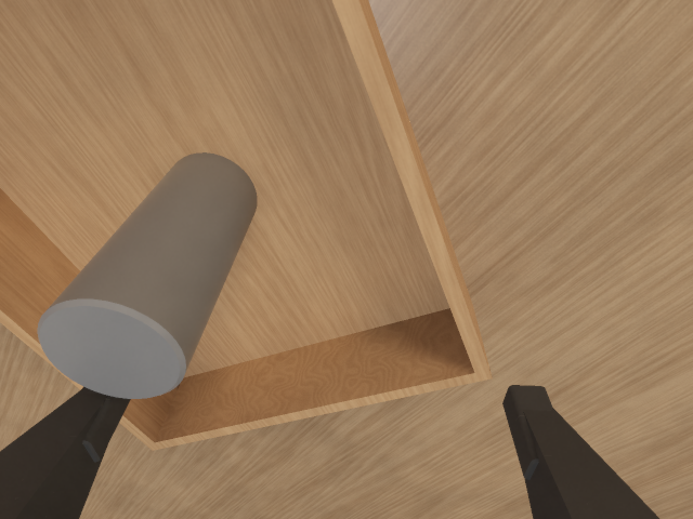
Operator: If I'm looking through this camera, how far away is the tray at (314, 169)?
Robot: I'd estimate 6.5 in.
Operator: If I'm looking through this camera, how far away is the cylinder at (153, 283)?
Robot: I'd estimate 4.2 in.
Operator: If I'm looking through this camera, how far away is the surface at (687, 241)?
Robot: I'd estimate 7.1 in.
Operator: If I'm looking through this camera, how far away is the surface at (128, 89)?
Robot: I'd estimate 6.0 in.
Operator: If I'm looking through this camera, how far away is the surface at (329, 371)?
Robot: I'd estimate 8.0 in.
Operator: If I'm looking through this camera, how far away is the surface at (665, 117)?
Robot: I'd estimate 6.0 in.
